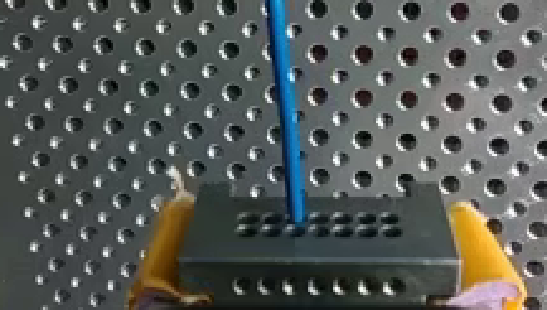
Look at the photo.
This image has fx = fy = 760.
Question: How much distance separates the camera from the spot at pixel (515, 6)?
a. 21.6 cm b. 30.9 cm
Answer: b

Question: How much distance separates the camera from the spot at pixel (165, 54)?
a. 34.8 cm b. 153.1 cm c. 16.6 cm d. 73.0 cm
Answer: a

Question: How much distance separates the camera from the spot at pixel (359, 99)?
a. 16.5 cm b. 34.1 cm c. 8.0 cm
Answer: b

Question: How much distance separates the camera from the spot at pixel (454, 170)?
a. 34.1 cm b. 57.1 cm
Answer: a

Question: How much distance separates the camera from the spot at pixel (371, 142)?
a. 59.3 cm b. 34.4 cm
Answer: b

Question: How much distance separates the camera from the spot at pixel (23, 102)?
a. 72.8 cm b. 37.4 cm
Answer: b

